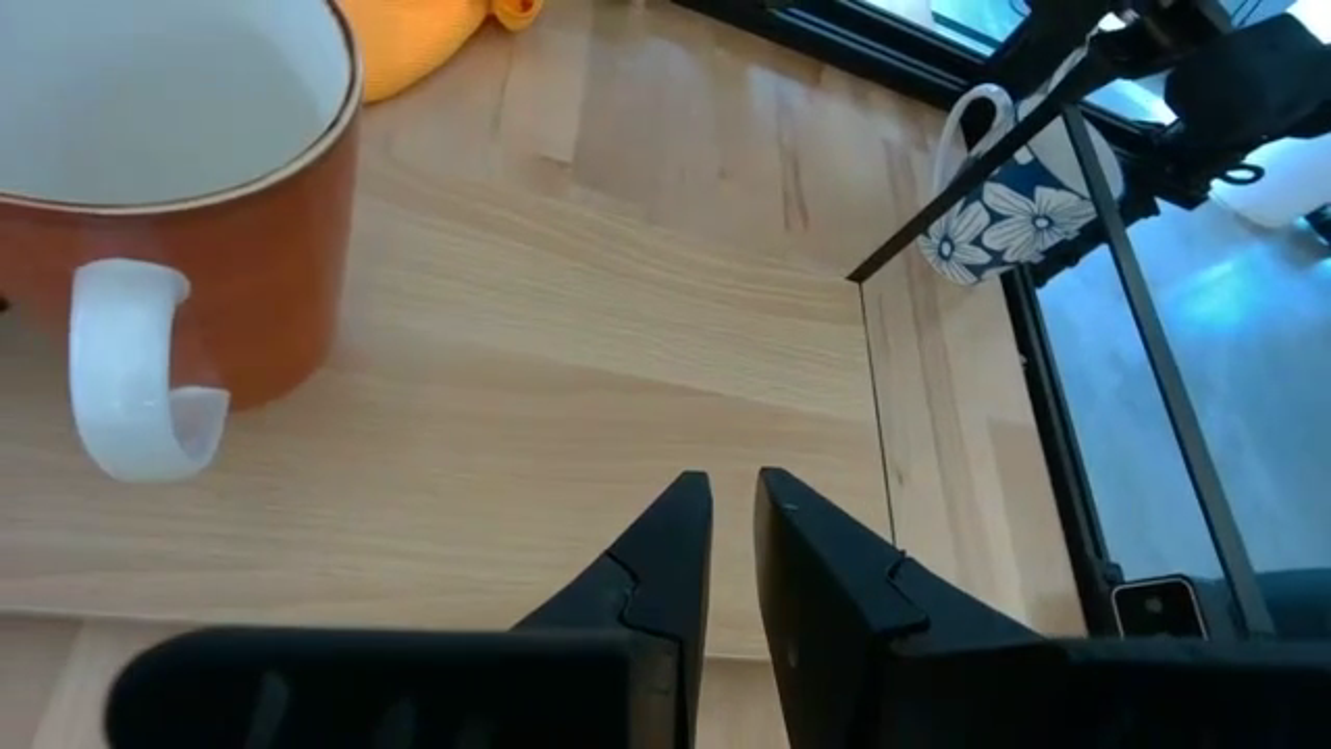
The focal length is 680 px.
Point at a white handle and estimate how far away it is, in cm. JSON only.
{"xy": [150, 425], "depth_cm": 13.2}
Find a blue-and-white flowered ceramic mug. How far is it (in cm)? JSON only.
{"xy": [1028, 209], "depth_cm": 40.9}
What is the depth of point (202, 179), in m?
0.17
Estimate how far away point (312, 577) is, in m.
0.21
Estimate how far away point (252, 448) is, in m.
0.22
